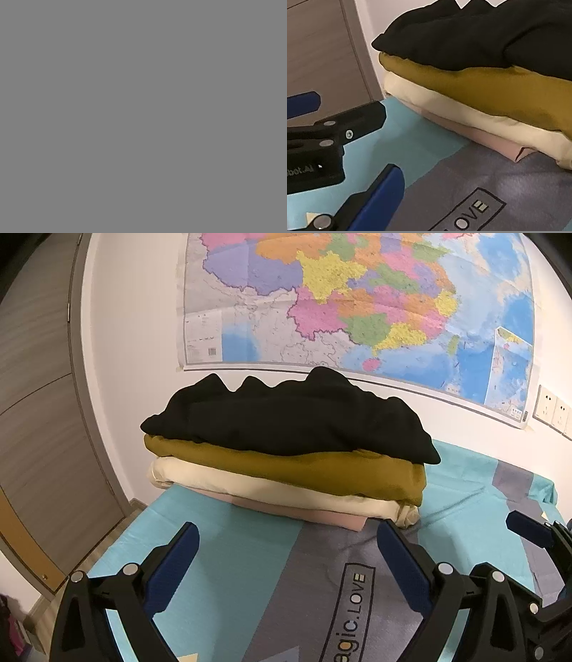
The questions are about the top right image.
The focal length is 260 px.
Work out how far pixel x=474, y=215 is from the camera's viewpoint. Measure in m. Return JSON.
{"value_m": 0.234}

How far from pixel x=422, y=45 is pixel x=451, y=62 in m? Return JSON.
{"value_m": 0.066}

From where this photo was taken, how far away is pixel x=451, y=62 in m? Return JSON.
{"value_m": 0.296}

